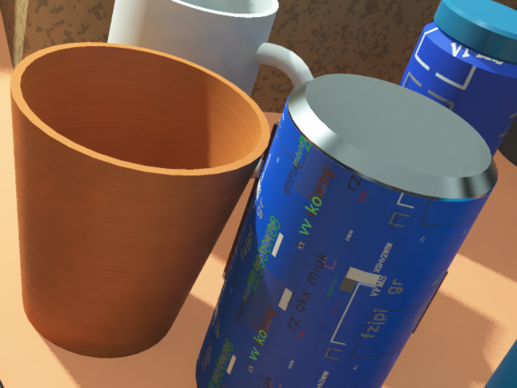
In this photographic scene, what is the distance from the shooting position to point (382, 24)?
463 mm

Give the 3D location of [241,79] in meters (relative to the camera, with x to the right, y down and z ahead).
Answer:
(-0.008, -0.053, 0.327)

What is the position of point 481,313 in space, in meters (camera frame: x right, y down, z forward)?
(0.112, 0.060, 0.354)

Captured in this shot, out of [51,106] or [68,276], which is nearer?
[68,276]

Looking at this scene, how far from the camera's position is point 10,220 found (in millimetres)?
310

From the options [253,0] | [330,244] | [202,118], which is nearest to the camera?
[330,244]

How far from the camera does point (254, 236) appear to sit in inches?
8.58

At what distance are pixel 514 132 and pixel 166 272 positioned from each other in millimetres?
364

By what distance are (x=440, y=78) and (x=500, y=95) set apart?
1.22 inches

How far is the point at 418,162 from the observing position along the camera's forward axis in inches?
7.43

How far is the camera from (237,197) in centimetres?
23.8

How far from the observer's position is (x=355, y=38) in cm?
46.2

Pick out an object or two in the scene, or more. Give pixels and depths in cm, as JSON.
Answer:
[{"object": "can", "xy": [345, 237], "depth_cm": 19.3}]

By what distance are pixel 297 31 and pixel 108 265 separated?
10.24 inches

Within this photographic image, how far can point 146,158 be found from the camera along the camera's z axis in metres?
0.288

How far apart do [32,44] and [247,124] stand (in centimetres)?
18.6

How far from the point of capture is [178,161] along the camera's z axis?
0.285m

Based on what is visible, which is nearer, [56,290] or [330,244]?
[330,244]
